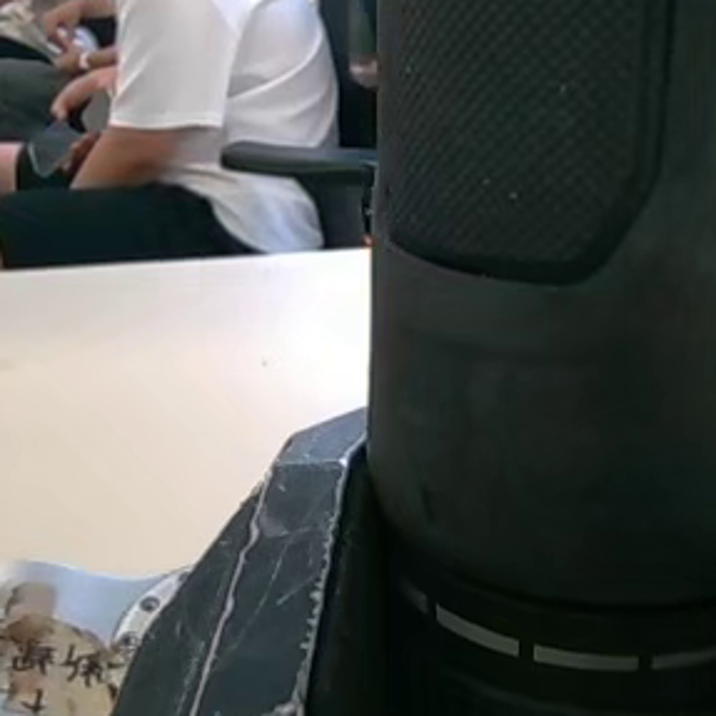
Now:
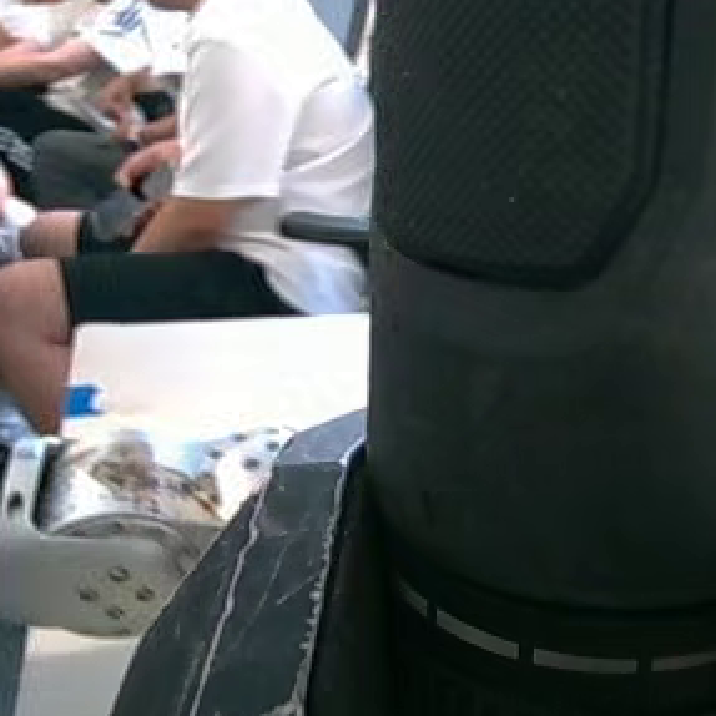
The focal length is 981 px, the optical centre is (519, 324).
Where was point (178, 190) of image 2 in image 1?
[115, 120]
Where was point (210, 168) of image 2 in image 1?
[148, 95]
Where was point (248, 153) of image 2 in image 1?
[188, 78]
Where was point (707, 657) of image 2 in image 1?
on the gripper
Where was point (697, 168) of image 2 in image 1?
on the gripper
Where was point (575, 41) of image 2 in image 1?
on the gripper
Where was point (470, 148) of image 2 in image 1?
on the gripper
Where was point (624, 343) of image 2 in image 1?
moved
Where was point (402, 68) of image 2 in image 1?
on the gripper
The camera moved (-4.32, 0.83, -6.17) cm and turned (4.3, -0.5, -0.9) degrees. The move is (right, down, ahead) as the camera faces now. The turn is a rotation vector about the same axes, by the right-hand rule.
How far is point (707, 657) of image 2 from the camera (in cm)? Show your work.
In image 1: it moves with the camera, so can't triangulate
Depth: about 7.3 cm
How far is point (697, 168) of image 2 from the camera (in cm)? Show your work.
In image 1: it moves with the camera, so can't triangulate
Depth: about 6.0 cm
